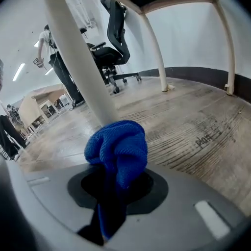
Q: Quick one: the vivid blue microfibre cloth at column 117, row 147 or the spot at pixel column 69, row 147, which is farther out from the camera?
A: spot at pixel column 69, row 147
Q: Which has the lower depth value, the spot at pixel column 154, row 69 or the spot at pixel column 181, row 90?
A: spot at pixel column 181, row 90
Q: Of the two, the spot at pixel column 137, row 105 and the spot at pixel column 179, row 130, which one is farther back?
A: spot at pixel column 137, row 105
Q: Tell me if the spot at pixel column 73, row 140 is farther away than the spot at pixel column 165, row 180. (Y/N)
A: Y
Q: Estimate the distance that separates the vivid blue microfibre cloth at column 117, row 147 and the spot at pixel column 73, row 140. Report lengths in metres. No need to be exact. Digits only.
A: 0.26
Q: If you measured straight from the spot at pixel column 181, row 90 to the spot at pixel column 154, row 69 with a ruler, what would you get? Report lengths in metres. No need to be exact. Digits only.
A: 0.59
